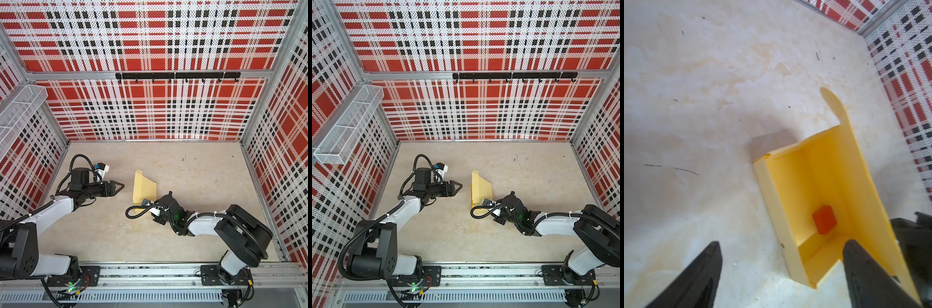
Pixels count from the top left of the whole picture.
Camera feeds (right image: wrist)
Is the small red square near x=824, y=219 further away from the camera than point x=811, y=286? -> yes
i need the depth for point x=655, y=206 -> 0.166 metres
Give an estimate of the distance between point x=676, y=67 and the small red square near x=824, y=219. -> 0.278 metres
what is the distance from camera to point x=685, y=165 minus the distance to point x=675, y=253 -> 0.025 metres
the depth at point x=676, y=67? -> 0.213 metres
How far is point x=655, y=82 from where the picture was taken? -> 0.196 metres
Q: distance between point x=655, y=206 and point x=811, y=286? -> 0.178 metres
